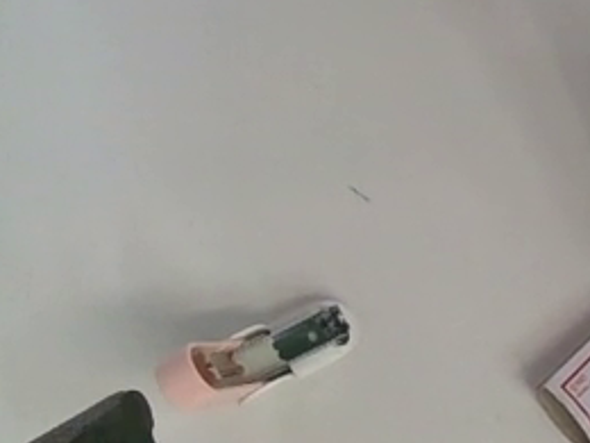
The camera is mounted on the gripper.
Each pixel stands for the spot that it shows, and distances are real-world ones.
spatial distance the spot at pixel (402, 350) to the spot at pixel (12, 353): 6.6 inches
farther of the spot at pixel (12, 353) and the spot at pixel (318, 141): the spot at pixel (318, 141)
measured distance the spot at pixel (552, 439) to the spot at pixel (318, 141): 7.2 inches
3D distance between the spot at pixel (577, 189) and the spot at pixel (44, 303): 10.5 inches
the spot at pixel (402, 350) distance to camera: 17.7 inches
lens-to-spot at pixel (552, 439) distance: 17.5 inches
